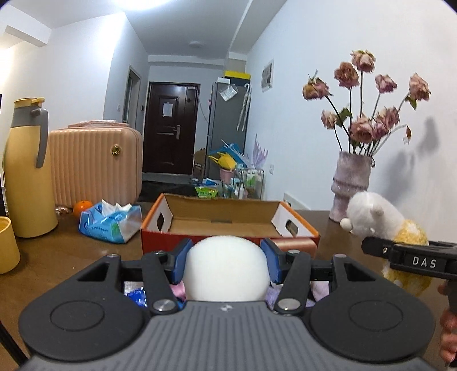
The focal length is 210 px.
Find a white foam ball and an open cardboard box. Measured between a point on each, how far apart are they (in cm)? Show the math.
White foam ball: pixel (227, 271), depth ≈ 10.3 cm
Open cardboard box: pixel (228, 225), depth ≈ 55.4 cm
Gap across the image ≈ 5.1 cm
Depth gap = 55.4 - 10.3 = 45.1 cm
Straight-line distance = sqrt(gap across the image^2 + depth gap^2) = sqrt(5.1^2 + 45.1^2) = 45.4 cm
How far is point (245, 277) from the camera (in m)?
0.101
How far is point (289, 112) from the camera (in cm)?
162.5
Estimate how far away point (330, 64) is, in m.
1.008
